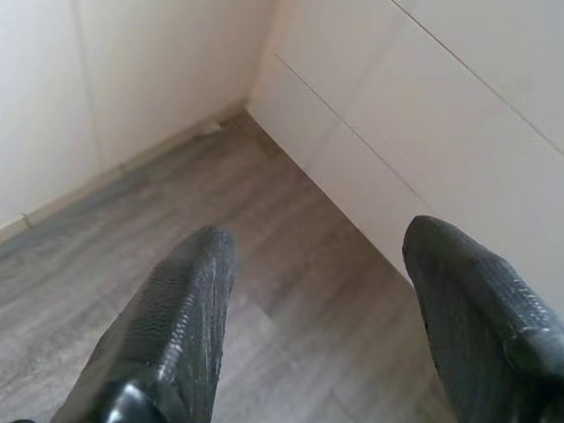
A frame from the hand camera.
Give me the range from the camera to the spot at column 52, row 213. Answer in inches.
Roughly 30.3 in.

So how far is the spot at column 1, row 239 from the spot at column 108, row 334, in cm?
Close to 78.3 cm.

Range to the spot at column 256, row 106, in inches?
About 39.5 in from the camera.

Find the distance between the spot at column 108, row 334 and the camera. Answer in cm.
That's 6.3 cm.

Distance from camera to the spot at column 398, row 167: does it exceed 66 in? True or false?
False

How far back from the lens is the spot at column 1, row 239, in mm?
The depth is 704 mm.

